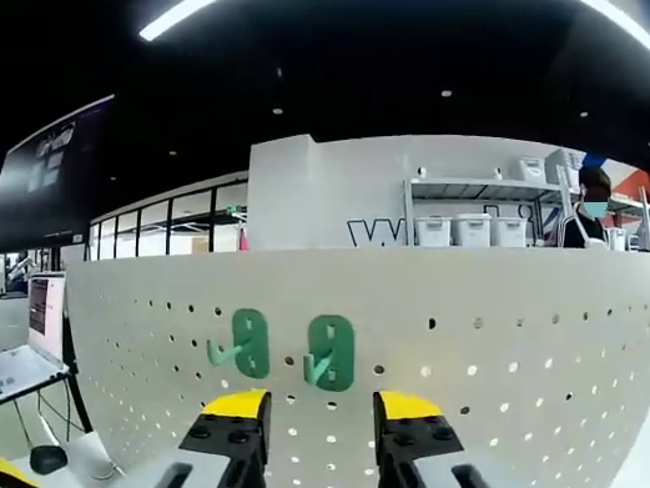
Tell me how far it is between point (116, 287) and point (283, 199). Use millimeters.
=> 2605 mm.
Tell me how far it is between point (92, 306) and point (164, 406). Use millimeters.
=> 159 mm.
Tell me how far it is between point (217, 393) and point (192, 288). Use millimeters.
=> 78 mm.
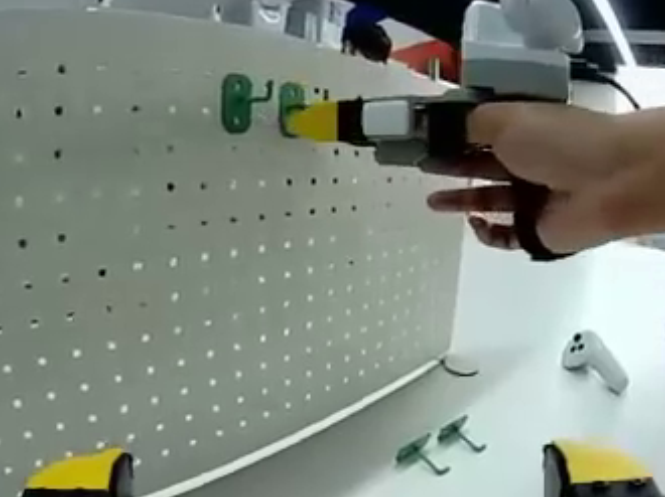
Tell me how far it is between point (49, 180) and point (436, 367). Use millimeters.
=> 520 mm.
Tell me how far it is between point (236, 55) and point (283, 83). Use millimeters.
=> 47 mm.
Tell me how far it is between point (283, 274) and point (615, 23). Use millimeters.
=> 4376 mm.
